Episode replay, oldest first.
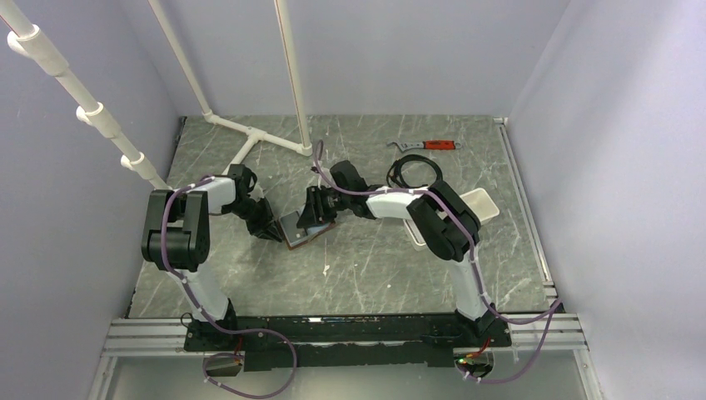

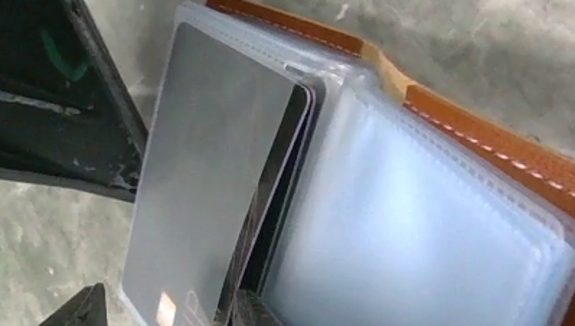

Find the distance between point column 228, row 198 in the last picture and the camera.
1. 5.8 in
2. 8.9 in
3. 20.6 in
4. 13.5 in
1.
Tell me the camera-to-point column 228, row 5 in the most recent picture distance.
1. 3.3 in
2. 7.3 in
2.
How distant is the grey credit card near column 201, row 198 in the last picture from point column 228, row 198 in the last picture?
0.5 in.
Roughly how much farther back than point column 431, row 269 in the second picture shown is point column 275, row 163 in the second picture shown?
0.8 in.
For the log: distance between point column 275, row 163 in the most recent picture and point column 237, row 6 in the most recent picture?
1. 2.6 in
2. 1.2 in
1.
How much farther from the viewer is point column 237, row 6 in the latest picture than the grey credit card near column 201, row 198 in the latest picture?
1.0 in.
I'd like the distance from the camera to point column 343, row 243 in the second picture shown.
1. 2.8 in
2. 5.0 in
2.
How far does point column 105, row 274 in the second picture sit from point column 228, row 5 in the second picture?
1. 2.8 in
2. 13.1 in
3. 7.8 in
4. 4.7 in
4.
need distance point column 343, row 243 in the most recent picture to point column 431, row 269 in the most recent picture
0.7 in.
